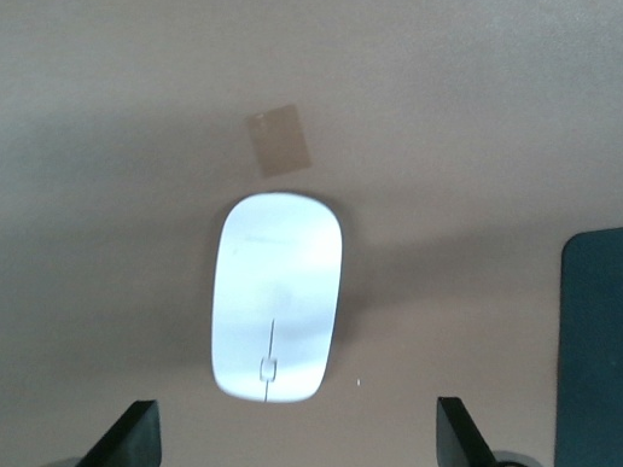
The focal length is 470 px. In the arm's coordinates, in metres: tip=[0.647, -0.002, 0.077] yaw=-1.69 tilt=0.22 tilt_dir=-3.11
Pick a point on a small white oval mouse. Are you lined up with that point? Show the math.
Small white oval mouse: at (279, 261)
Going straight down, the gripper lands at: (303, 313)
Offset right in the image ≈ -0.010 m
Offset up in the image ≈ 0.028 m
Image right, in the arm's axes = (cos(yaw), sin(yaw)) = (cos(-1.69), sin(-1.69)) = (-0.119, -0.993)
Image up, in the arm's axes = (-sin(yaw), cos(yaw)) = (0.993, -0.119)
Move = offset right × image right + offset up × image up = -0.010 × (-0.119, -0.993) + 0.028 × (0.993, -0.119) = (0.029, 0.007) m
Goal = tip + move = (0.647, -0.002) + (0.029, 0.007) = (0.676, 0.005) m
Length of the move = √(0.029² + 0.007²) = 0.030 m
Lined up (within 0.02 m)? 0.030 ≥ 0.02, so no
